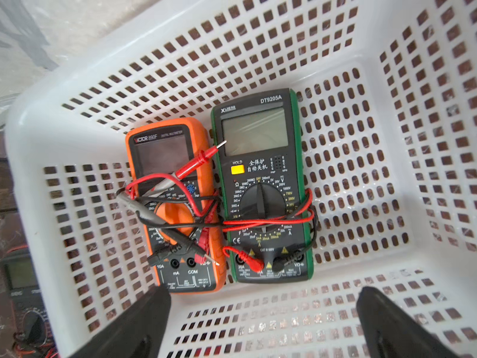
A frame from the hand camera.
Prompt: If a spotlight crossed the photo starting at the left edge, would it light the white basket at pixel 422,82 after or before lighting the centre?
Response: after

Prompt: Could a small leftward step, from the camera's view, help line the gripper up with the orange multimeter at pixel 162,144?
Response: yes

